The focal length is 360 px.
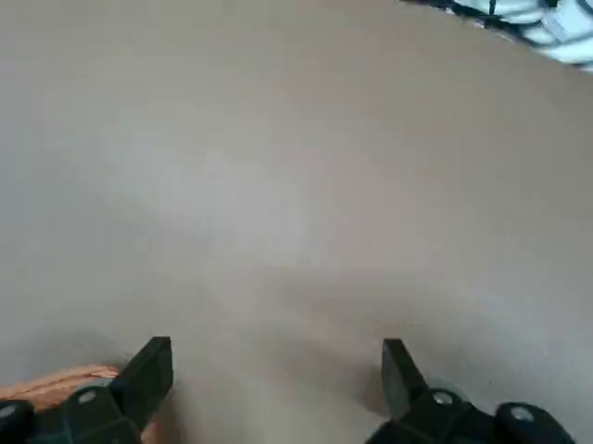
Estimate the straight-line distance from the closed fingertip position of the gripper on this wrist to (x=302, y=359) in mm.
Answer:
195

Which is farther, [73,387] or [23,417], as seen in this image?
[73,387]

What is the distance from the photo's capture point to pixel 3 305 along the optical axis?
35.9 cm

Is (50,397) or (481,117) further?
(481,117)

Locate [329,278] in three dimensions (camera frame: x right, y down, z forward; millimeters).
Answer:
(30, 49, 341)

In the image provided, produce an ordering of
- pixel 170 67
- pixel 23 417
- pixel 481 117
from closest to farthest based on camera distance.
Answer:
pixel 23 417 < pixel 481 117 < pixel 170 67

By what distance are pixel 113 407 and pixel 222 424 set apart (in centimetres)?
28.3

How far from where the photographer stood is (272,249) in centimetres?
34.7

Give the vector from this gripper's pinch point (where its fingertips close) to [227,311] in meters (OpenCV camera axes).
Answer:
(-0.059, 0.030, 0.188)

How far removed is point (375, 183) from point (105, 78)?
0.992ft

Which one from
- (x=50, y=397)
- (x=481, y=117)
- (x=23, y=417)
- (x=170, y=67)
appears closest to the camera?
(x=23, y=417)

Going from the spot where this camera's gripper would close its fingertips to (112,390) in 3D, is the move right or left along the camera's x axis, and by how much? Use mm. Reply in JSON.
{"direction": "left", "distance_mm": 46}

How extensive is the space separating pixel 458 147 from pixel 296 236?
0.177 meters

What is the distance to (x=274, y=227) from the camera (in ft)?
1.144

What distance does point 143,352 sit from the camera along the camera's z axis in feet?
0.403

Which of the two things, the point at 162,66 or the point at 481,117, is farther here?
the point at 162,66

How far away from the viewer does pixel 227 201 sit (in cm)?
35.4

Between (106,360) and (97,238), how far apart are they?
0.120 m

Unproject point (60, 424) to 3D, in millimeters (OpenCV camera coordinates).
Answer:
(-60, 50, 90)

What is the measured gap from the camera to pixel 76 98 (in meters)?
0.376

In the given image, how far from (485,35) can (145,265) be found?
0.405 metres

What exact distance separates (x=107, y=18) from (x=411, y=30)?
0.321m

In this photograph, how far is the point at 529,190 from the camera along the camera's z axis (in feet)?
1.098

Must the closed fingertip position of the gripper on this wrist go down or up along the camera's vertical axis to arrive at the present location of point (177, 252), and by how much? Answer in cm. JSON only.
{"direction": "up", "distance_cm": 2.5}

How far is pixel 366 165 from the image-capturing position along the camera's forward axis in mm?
348

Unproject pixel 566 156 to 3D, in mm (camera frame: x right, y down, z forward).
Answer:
(252, -66, 334)

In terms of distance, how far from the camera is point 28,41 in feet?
1.270
